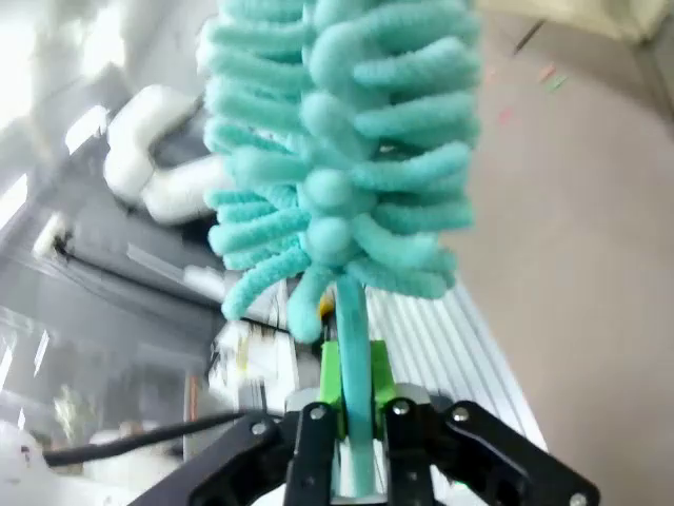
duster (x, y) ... 337,159
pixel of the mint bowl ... not visible
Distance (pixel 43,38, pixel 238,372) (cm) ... 263
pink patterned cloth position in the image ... no pink patterned cloth in this image
